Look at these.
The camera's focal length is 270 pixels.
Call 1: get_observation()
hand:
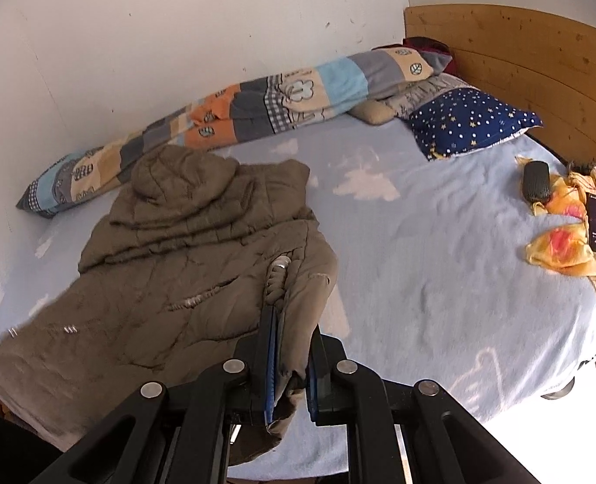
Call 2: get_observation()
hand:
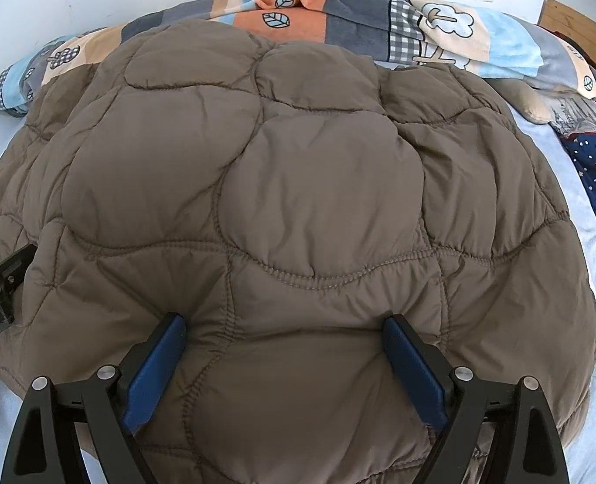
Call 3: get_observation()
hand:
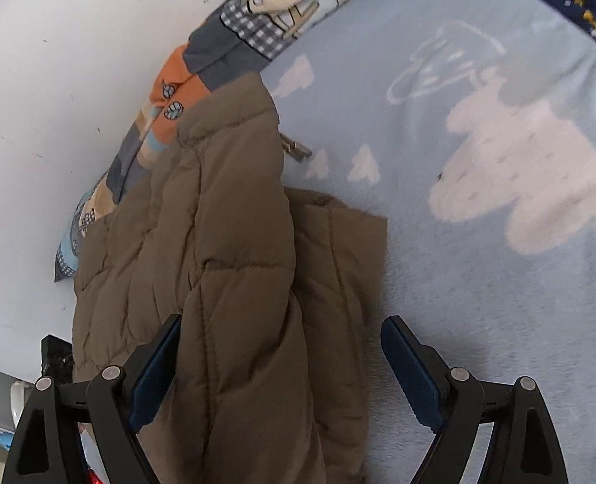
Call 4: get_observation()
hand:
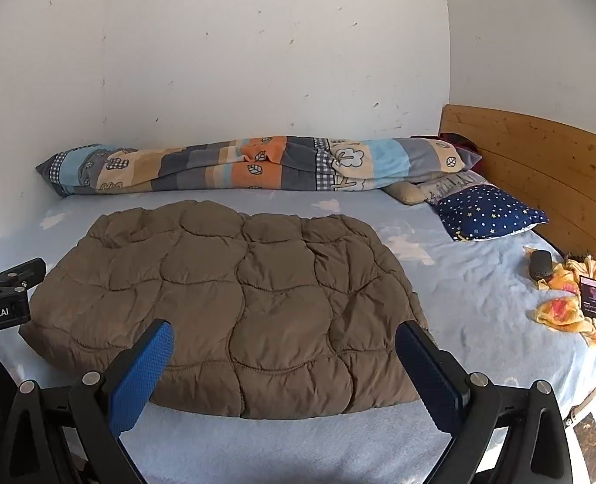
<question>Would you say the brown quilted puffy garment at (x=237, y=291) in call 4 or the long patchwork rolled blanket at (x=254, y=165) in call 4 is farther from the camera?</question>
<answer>long patchwork rolled blanket</answer>
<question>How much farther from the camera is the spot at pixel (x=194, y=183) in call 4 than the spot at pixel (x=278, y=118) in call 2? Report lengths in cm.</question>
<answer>75.4</answer>
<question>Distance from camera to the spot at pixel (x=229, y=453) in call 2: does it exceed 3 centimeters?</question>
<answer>Yes</answer>
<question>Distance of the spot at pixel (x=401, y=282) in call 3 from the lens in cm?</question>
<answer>13.6</answer>
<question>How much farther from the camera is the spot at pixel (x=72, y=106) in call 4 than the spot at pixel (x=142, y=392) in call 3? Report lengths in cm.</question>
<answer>92.5</answer>
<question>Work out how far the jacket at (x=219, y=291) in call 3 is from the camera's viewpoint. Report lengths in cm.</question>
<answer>9.8</answer>
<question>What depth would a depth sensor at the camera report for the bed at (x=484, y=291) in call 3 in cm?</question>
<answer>10.4</answer>
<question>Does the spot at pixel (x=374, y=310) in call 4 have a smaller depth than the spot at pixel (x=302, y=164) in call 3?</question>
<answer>No</answer>
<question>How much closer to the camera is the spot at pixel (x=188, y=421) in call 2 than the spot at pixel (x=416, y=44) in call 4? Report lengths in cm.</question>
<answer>94.0</answer>
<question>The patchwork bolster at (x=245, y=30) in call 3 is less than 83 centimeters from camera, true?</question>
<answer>Yes</answer>
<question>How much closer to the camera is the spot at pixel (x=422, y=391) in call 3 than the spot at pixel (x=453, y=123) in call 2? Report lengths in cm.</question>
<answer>6.2</answer>
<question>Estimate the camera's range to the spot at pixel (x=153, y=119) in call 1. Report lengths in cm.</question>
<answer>110.7</answer>
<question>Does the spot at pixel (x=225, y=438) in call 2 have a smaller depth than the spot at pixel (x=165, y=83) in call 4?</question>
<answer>Yes</answer>
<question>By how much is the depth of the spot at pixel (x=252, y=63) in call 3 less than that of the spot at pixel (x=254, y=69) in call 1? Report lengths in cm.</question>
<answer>63.9</answer>
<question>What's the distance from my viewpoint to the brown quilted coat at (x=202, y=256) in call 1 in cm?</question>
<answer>39.1</answer>
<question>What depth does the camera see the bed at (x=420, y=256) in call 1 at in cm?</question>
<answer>34.7</answer>
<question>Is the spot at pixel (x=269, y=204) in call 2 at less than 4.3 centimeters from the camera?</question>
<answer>No</answer>
